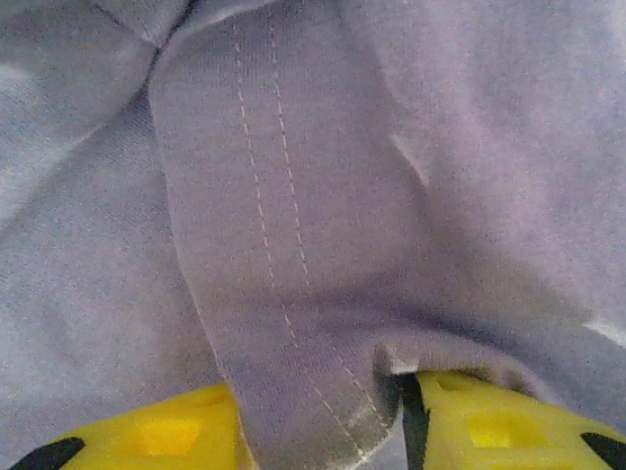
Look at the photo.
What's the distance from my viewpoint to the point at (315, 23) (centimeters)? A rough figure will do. roughly 8 cm
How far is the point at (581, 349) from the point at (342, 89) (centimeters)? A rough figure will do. roughly 8 cm
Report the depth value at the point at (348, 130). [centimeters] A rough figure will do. roughly 8 cm
